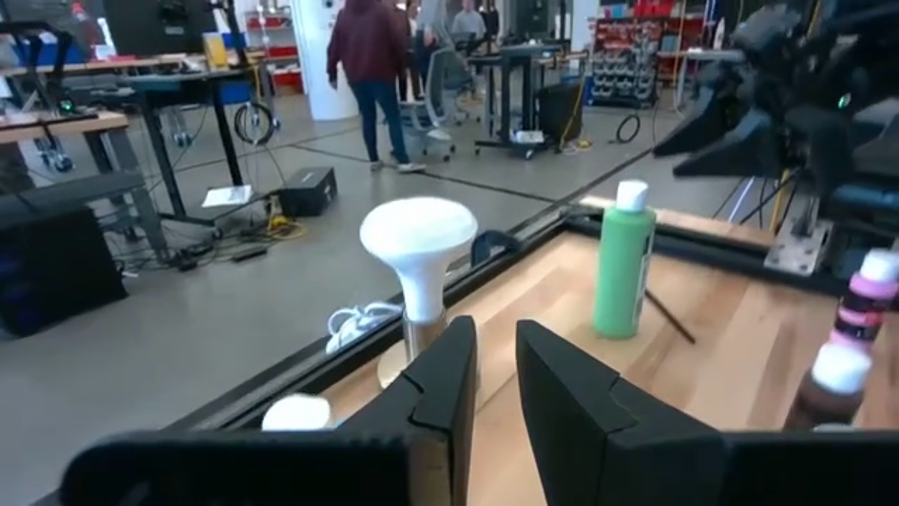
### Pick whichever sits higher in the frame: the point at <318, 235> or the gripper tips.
The point at <318, 235>.

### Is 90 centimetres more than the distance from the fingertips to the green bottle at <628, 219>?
Yes.

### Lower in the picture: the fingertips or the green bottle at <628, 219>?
The fingertips.

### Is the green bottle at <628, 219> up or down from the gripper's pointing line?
Down.

